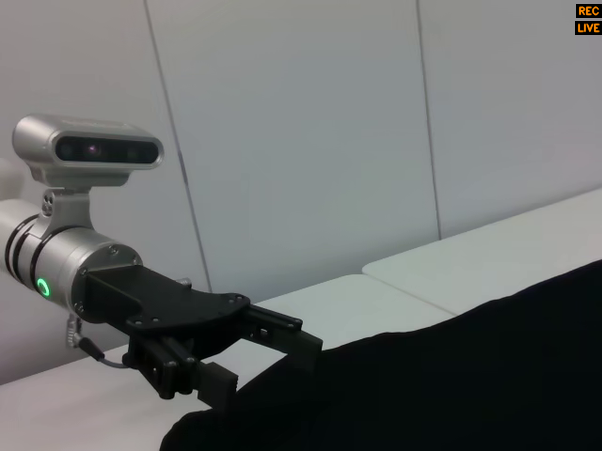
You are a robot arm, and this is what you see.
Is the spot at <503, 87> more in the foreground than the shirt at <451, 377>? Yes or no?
no

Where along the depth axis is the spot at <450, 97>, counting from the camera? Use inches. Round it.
36

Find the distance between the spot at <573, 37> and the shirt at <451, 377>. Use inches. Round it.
28

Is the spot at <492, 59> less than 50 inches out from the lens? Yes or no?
yes

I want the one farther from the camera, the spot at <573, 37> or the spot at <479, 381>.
spot at <573, 37>

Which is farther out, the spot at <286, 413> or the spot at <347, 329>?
spot at <347, 329>

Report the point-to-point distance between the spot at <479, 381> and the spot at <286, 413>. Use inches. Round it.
7

